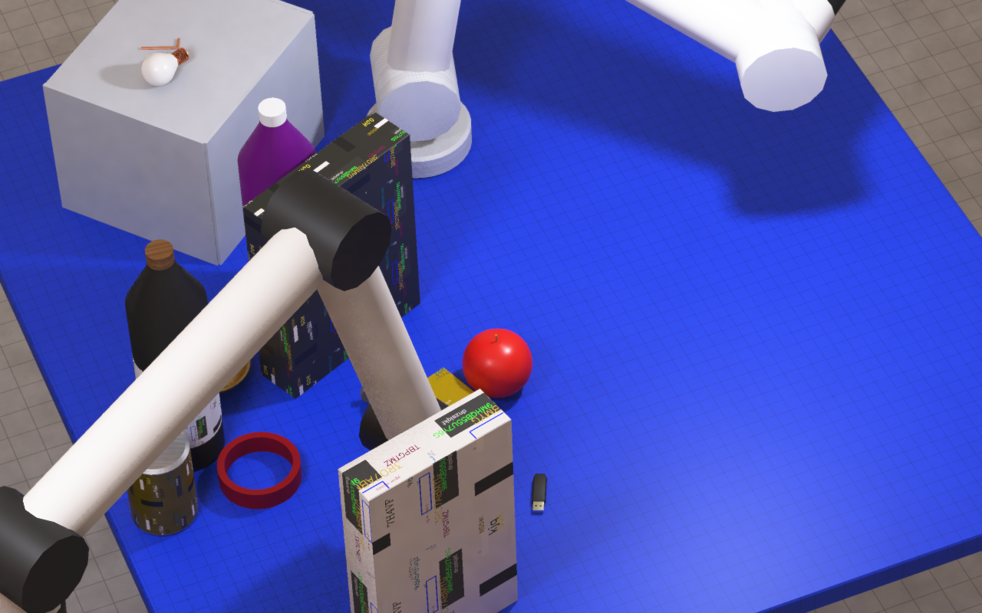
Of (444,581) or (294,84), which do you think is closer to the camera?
(444,581)

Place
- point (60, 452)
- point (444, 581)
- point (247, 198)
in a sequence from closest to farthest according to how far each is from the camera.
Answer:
1. point (444, 581)
2. point (247, 198)
3. point (60, 452)

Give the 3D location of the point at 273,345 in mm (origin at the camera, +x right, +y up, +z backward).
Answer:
(-243, -43, -4054)

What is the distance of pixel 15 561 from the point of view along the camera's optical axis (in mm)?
3330

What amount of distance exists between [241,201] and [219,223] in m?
0.048

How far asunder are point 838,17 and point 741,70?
5.697ft

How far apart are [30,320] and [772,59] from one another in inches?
35.69

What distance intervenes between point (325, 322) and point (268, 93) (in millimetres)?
309

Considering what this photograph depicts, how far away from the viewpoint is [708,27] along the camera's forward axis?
4.051m

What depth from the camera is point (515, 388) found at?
4051 mm

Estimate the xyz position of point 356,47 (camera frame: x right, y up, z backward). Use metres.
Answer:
(-0.167, 0.321, -4.490)

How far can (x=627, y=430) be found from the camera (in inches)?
159.28

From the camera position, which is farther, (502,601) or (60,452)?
(60,452)

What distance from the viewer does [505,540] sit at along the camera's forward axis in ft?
12.461

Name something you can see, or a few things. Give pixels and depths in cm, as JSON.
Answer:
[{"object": "box", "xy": [434, 516], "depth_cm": 369.0}, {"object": "can", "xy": [166, 492], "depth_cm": 390.4}]

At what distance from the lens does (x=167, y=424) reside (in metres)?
3.407

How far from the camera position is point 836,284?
13.746 ft

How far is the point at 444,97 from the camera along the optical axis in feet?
13.937
